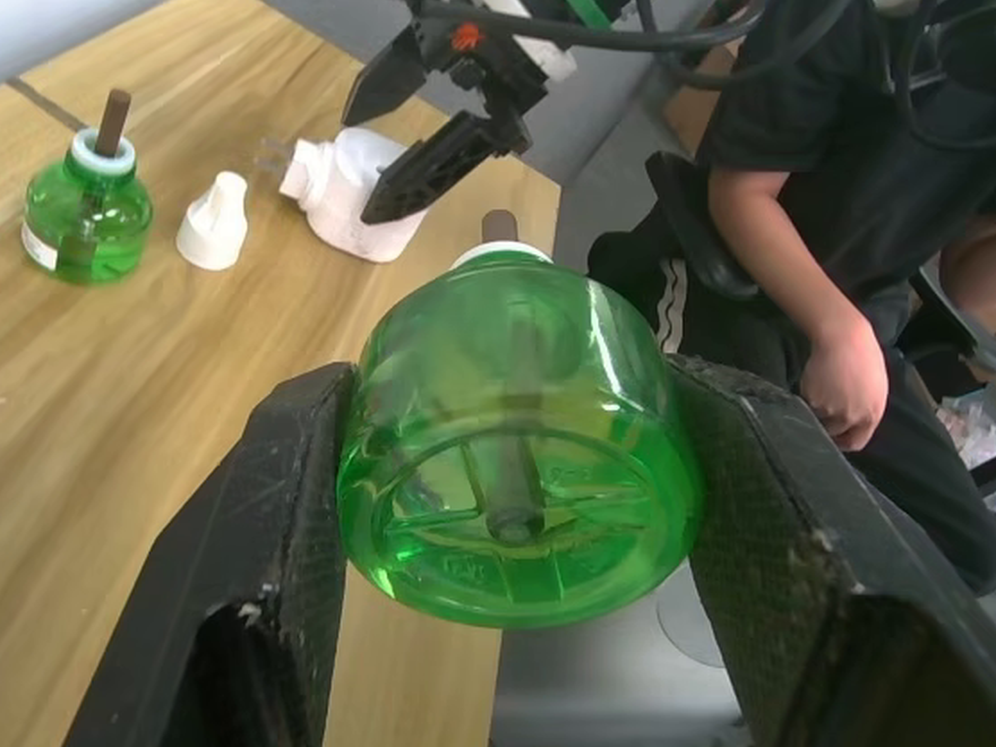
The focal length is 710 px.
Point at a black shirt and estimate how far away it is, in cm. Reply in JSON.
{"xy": [817, 124], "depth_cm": 75.2}
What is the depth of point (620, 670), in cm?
31.6
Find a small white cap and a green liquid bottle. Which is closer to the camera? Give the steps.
Small white cap: pixel (212, 231), depth: about 29.1 cm
Green liquid bottle: pixel (518, 479), depth: about 7.8 cm
Comparison: 7.8 < 29.1
Closer: green liquid bottle
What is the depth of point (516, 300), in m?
0.09
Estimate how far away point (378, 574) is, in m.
0.09
